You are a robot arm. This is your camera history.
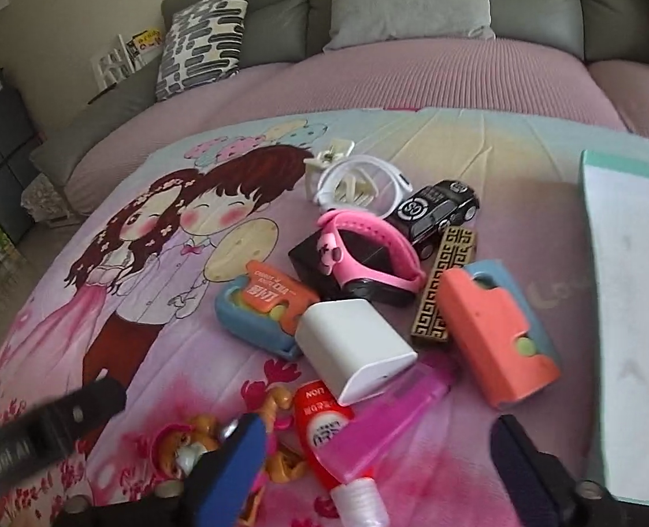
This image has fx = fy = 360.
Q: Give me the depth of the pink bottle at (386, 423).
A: 5.2 inches
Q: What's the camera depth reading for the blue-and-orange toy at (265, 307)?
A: 7.9 inches
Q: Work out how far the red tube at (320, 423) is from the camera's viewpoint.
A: 5.6 inches
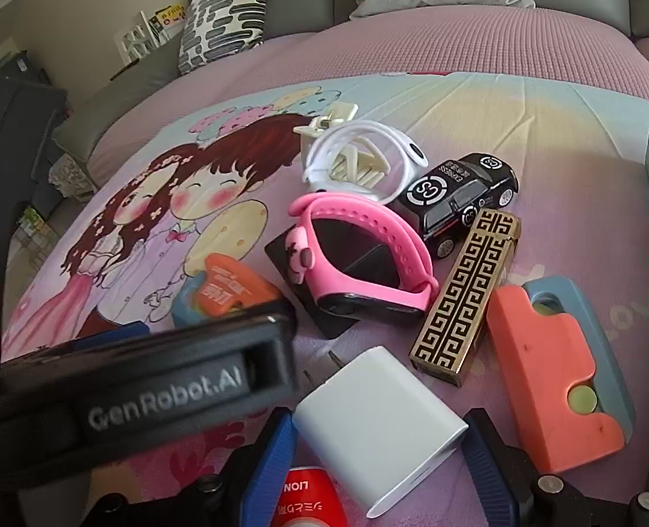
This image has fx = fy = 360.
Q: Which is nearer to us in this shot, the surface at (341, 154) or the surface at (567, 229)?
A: the surface at (567, 229)
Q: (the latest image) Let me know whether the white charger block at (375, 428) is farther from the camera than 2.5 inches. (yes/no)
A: yes
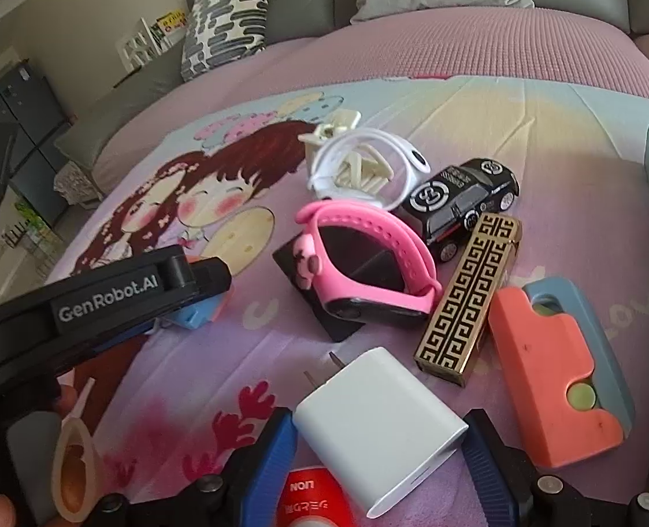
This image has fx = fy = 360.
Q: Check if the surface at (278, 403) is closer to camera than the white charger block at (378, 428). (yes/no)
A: no
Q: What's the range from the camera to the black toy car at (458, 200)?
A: 6.0 inches
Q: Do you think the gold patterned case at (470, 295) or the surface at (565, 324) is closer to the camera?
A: the surface at (565, 324)
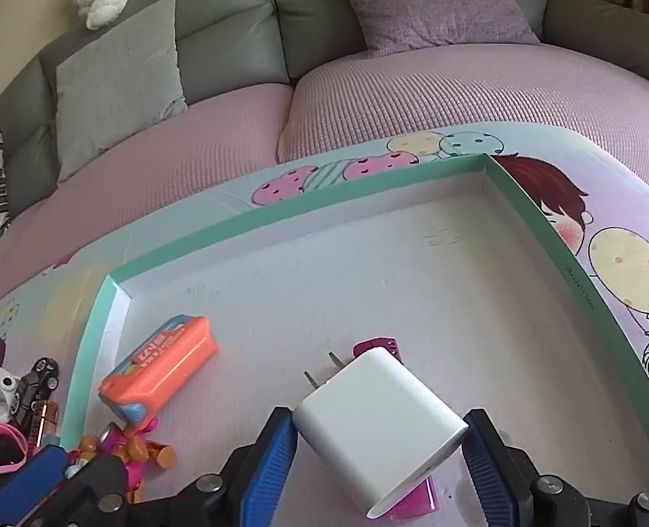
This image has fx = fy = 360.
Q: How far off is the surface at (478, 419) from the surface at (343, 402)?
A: 1.7 inches
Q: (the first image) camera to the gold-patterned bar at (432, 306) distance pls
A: 6.9 inches
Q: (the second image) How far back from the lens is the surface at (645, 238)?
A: 4.7 inches
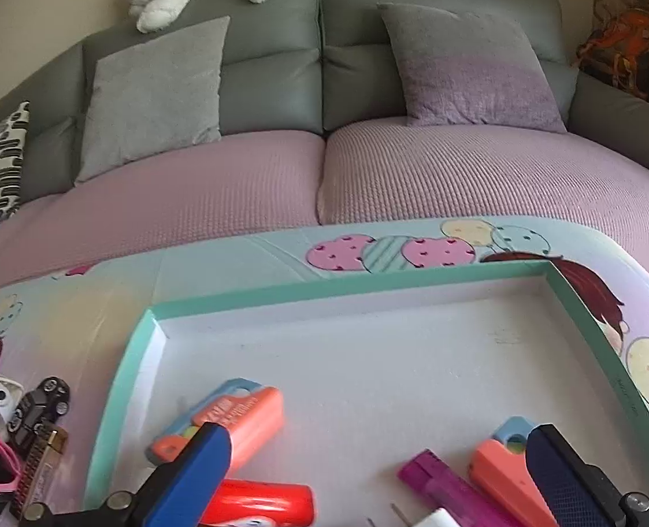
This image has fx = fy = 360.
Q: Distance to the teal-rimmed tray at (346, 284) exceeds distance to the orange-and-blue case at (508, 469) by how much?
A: 4.4 inches
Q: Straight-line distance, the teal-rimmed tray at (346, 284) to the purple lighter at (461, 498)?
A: 5.7 inches
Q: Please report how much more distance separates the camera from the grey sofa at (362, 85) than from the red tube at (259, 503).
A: 27.3 inches
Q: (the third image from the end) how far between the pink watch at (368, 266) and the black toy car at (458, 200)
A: 2.1 inches
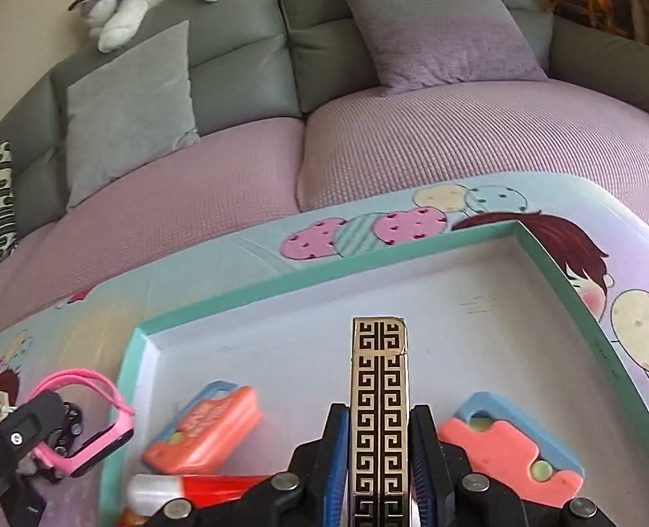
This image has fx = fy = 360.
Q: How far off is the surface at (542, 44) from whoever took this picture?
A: 29.1 inches
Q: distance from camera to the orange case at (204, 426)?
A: 6.2 inches
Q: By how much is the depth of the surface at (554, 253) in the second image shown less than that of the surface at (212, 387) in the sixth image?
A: 2.2 inches
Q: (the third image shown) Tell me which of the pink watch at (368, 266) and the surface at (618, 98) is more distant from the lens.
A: the surface at (618, 98)
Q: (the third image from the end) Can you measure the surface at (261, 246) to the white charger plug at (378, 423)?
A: 6.6 inches
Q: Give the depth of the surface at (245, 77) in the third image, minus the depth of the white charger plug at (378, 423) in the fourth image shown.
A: 26.1 inches
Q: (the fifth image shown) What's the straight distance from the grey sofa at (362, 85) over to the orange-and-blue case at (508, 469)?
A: 34.4 inches
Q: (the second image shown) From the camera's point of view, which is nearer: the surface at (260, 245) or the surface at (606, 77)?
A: the surface at (260, 245)
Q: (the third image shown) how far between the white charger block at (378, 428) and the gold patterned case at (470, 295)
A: 2.6 inches
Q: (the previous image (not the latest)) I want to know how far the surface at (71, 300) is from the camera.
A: 12.3 inches
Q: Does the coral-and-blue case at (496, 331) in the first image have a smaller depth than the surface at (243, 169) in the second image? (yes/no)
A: yes
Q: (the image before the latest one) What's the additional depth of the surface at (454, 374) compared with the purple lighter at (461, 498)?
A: 2.5 inches
